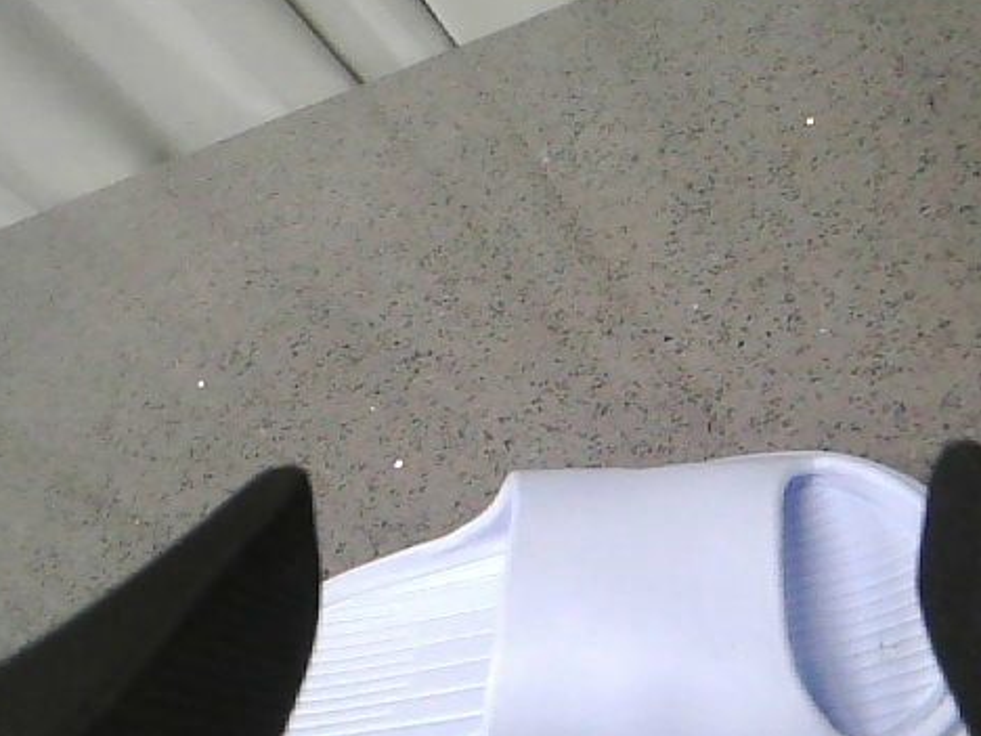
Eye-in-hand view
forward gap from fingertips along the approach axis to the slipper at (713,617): 11.2 cm
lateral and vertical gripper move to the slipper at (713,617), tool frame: 2.4 cm to the right, 10.7 cm down
